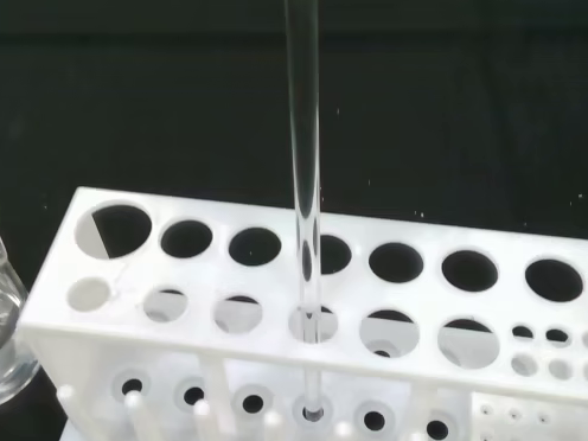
**Can you tell if the rack near (363, 295) is more than 19 centimetres away from the camera? Return a boolean.**
True

